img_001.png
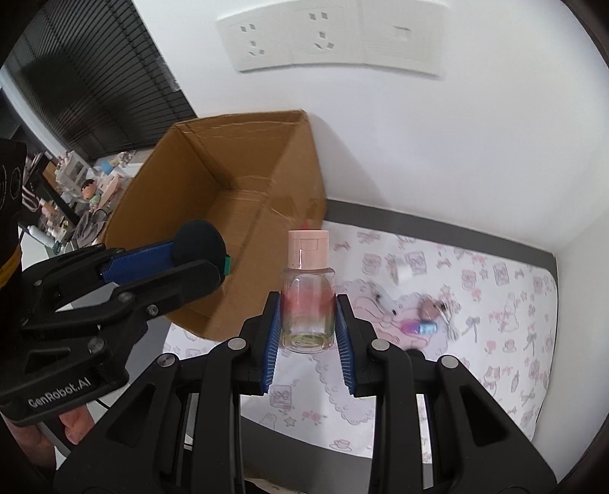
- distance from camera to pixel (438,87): 19 cm.
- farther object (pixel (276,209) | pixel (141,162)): Pixel (141,162).
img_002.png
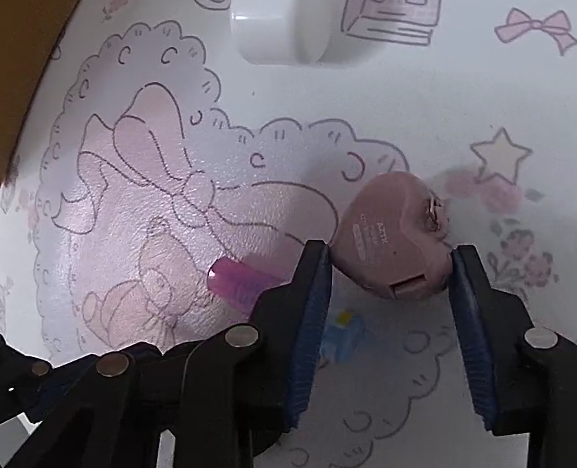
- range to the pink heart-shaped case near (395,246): 11 cm.
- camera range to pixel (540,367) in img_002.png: 7 cm.
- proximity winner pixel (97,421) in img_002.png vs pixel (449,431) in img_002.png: Pixel (97,421) in img_002.png.
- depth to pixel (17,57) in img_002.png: 21 cm.
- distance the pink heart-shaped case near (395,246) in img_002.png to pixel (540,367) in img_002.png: 5 cm.
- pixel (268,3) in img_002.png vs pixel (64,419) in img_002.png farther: Pixel (268,3) in img_002.png.
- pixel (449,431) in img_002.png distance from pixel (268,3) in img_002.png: 16 cm.
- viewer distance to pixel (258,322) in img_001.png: 9 cm.
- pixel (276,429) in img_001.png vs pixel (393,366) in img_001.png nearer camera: Pixel (393,366) in img_001.png.
